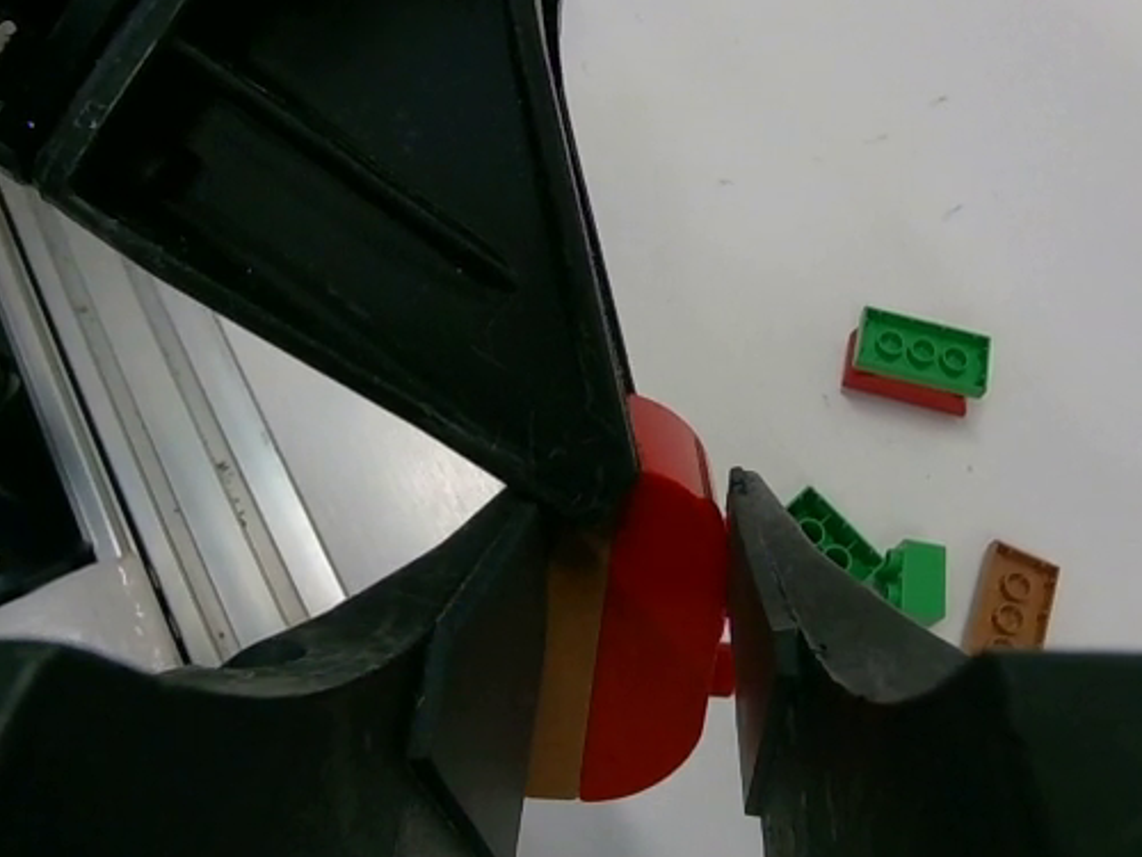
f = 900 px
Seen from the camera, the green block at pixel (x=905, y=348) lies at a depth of 43.9 cm.
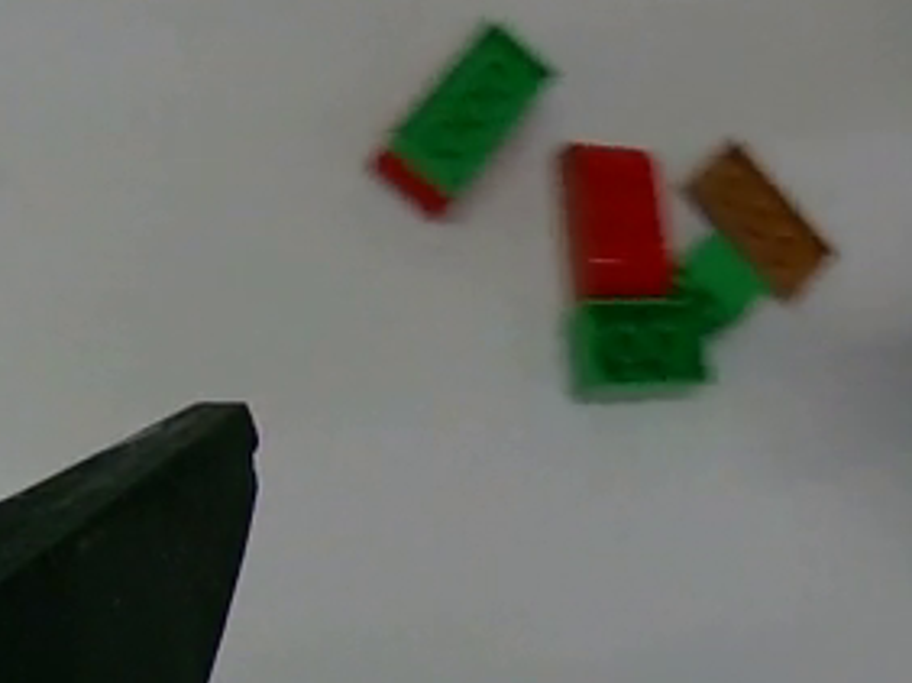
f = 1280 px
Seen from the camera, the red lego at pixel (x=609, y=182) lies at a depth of 45.6 cm.
